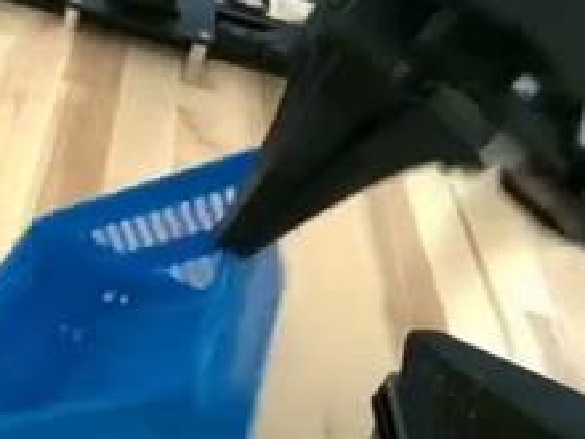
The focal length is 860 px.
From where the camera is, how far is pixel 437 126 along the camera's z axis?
0.878 feet

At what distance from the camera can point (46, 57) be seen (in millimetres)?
630

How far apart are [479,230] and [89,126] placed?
29.3cm

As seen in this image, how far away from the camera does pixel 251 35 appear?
742 millimetres

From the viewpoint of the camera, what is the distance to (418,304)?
562 millimetres

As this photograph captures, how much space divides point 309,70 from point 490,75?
0.06 metres

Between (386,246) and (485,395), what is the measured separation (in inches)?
20.10

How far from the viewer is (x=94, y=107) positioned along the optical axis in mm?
597

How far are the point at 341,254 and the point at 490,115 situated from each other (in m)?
0.30

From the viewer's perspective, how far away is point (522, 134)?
0.927ft

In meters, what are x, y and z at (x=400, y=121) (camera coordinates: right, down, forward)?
(0.030, -0.029, 0.269)

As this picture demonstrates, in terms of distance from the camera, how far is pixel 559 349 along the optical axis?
0.58 m

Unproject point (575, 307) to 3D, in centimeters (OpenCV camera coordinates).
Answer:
(18.4, 5.9, 63.0)

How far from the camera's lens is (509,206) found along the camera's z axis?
27.96 inches

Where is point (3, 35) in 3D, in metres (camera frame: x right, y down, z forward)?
(-0.218, -0.140, 0.628)

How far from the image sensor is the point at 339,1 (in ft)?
0.88
